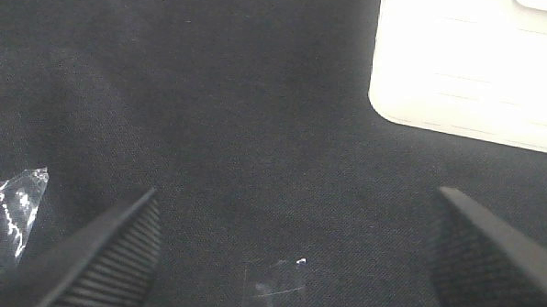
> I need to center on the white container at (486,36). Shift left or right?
right
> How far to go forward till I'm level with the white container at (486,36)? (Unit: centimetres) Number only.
22.5
